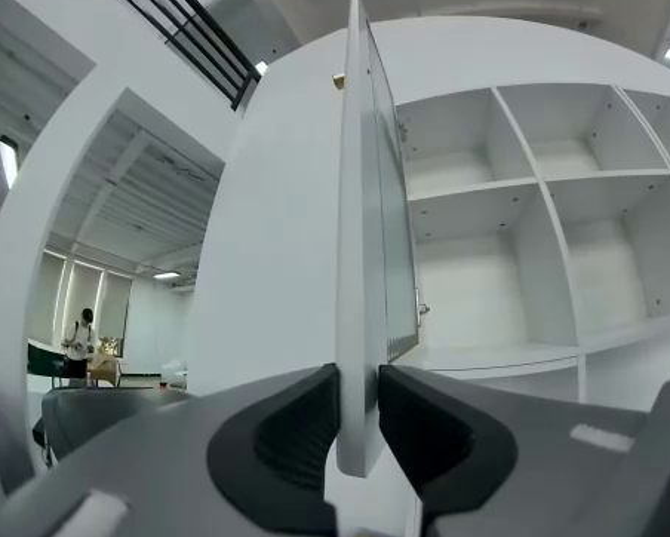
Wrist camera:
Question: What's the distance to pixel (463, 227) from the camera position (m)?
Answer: 0.507m.

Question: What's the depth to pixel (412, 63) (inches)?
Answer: 32.8in.

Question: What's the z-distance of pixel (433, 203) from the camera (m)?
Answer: 0.420m.

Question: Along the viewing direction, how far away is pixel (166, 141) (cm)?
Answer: 108.5cm.

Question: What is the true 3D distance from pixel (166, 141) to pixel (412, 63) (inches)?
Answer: 57.0in.

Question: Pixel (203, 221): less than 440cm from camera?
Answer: Yes.

